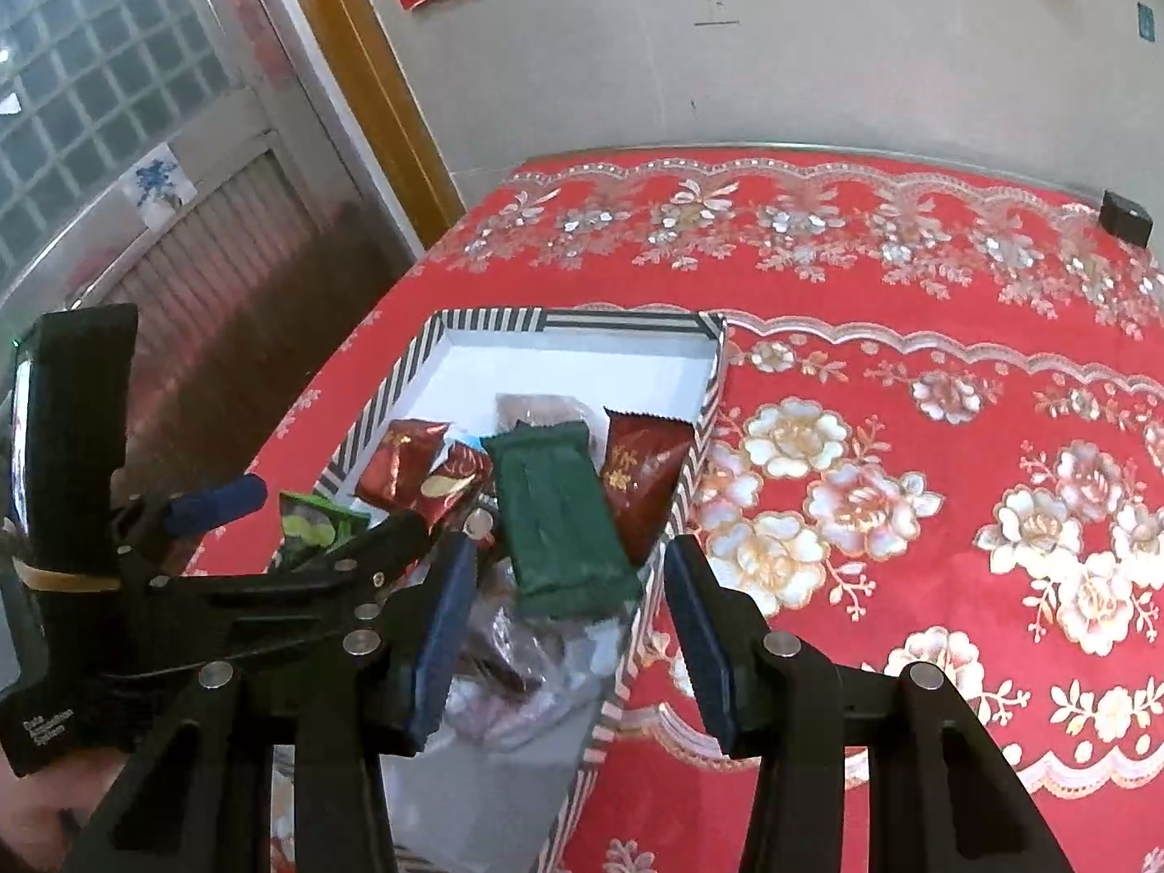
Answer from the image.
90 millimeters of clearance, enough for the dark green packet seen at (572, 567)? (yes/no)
yes
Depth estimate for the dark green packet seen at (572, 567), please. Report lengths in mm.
200 millimeters
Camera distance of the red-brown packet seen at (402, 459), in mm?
304 millimeters
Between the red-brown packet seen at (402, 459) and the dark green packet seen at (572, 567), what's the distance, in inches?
6.0 inches
